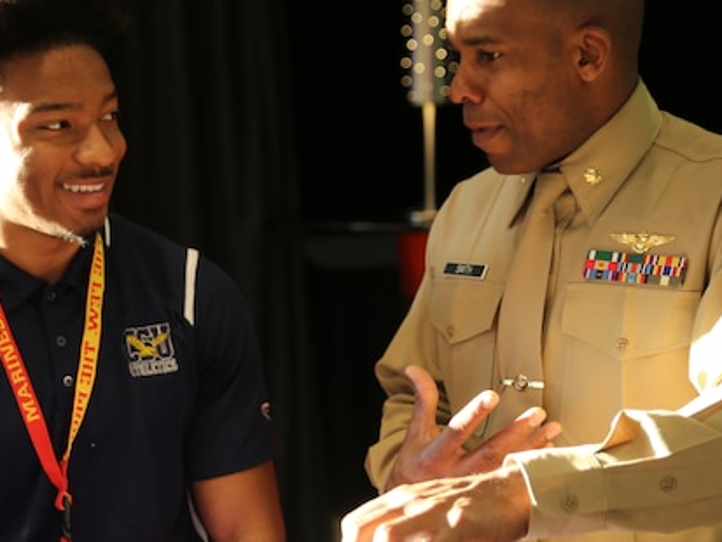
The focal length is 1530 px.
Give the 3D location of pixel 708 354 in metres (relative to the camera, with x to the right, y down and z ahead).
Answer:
(0.40, 0.10, 1.81)

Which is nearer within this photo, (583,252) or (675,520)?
(675,520)

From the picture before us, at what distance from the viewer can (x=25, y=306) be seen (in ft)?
6.98

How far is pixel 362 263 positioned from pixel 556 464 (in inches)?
99.5

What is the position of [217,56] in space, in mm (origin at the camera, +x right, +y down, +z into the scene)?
(-383, -571, 4075)

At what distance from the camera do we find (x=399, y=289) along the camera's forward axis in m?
4.18

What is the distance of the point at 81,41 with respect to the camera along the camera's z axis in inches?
84.9

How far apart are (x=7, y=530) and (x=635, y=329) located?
0.88 m

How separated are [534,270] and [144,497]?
62 cm

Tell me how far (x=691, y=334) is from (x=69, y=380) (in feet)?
2.74

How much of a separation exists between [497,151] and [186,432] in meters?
0.61

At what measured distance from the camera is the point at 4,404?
6.69 ft

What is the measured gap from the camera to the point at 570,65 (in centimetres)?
198

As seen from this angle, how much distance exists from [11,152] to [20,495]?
0.47 meters

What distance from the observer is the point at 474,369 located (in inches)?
82.1

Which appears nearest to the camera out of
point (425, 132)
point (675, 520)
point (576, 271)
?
point (675, 520)

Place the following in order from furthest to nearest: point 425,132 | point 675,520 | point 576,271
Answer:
point 425,132, point 576,271, point 675,520

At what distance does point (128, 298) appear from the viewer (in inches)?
85.7

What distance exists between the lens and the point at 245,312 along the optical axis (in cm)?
227

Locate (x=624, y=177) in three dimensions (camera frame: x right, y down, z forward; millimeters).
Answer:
(340, -121, 2004)

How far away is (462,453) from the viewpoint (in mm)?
1895

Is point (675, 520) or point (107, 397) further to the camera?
point (107, 397)
